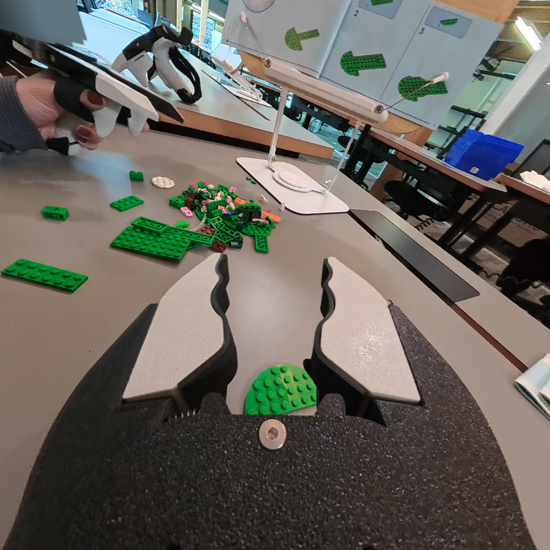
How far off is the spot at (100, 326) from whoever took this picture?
around 16.1 centimeters
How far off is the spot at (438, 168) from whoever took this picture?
around 139.8 centimeters
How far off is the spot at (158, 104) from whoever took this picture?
around 29.3 centimeters
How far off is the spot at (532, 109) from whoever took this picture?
around 257.8 centimeters
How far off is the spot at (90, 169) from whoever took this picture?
around 29.9 centimeters
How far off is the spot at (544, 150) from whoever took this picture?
around 168.9 centimeters
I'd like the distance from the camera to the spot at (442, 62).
around 31.7 centimeters
